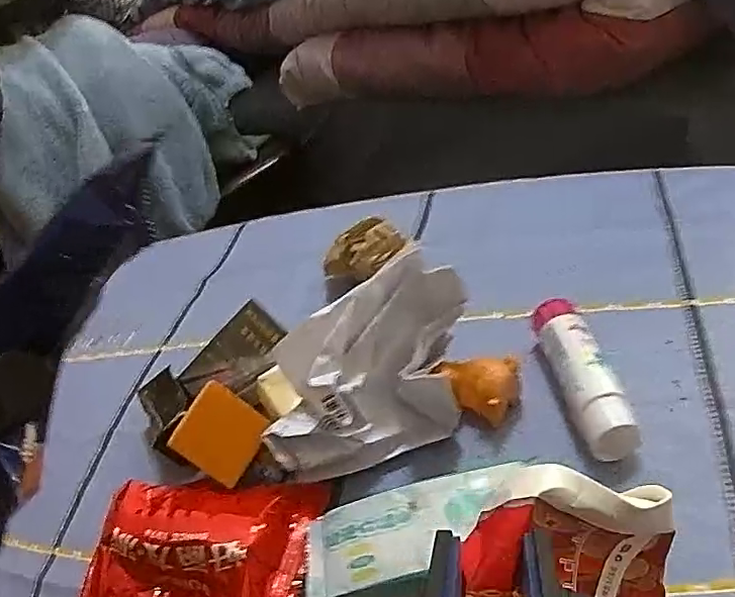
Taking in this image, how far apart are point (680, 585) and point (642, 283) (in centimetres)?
17.6

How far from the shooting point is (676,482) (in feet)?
0.678

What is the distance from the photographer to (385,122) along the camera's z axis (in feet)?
2.382

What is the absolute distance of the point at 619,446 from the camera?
0.219m

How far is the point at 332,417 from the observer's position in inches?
9.53

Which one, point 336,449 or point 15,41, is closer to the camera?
point 336,449

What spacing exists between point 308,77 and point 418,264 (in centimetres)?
59.6

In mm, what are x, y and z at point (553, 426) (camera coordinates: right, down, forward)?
(78, 54, 250)

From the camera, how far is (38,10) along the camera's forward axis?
2.283 feet

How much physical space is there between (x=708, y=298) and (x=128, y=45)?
2.448 feet

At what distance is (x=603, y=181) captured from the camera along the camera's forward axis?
40.9 cm

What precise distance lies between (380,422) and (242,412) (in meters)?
0.062

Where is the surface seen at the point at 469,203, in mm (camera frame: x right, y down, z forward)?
(71, -68, 434)

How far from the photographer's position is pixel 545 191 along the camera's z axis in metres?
0.418

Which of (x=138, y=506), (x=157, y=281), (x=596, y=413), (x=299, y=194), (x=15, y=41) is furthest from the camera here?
(x=299, y=194)

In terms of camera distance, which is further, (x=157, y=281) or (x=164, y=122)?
(x=164, y=122)

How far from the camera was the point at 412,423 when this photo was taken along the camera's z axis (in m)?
0.254

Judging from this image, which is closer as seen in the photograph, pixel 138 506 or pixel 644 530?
pixel 644 530

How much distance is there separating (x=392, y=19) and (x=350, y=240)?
395 millimetres

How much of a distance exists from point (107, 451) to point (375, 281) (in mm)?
202

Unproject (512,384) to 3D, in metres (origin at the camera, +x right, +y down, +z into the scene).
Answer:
(0.061, 0.036, 0.255)

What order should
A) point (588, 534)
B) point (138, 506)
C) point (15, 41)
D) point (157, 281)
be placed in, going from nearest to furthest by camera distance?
point (588, 534) < point (138, 506) < point (157, 281) < point (15, 41)

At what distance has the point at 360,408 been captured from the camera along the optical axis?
24.6cm
